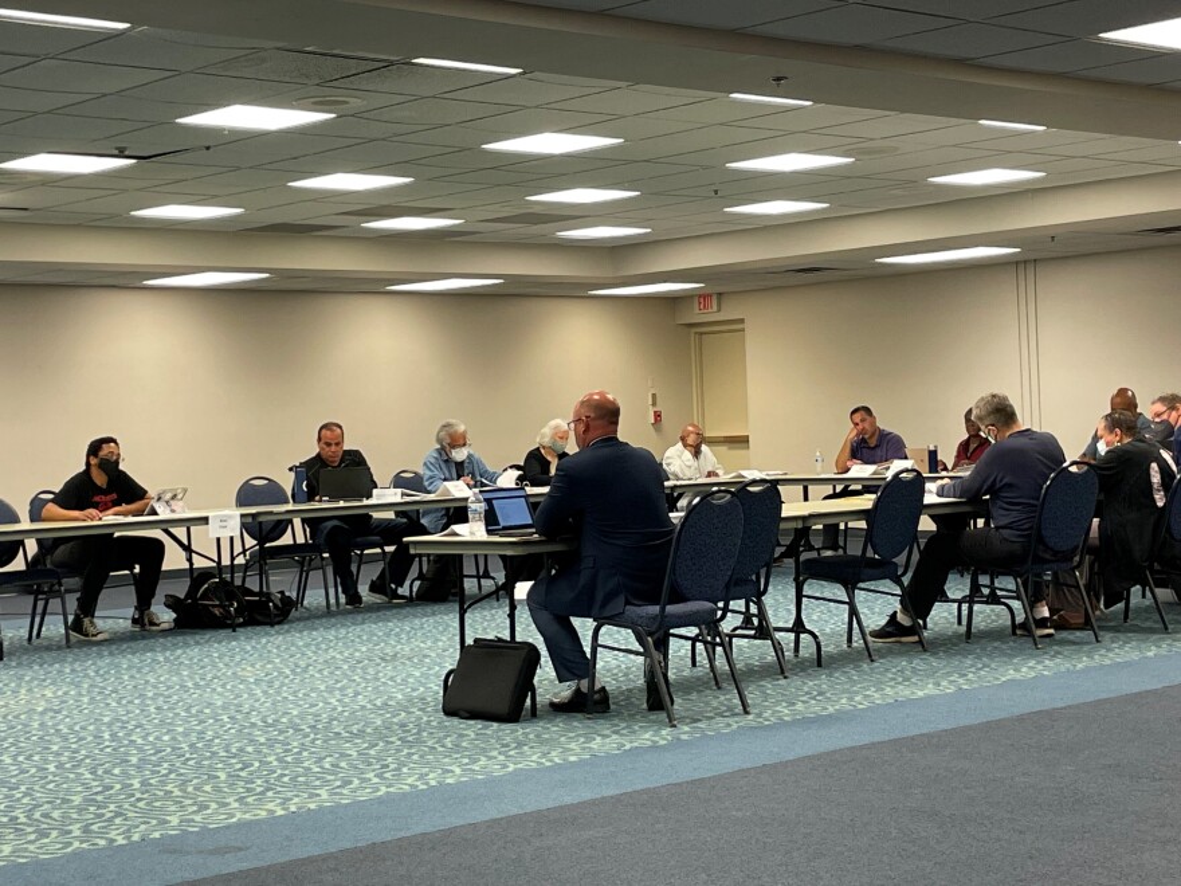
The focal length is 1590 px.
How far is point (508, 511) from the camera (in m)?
7.33
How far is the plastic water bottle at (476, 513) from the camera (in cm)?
757.4
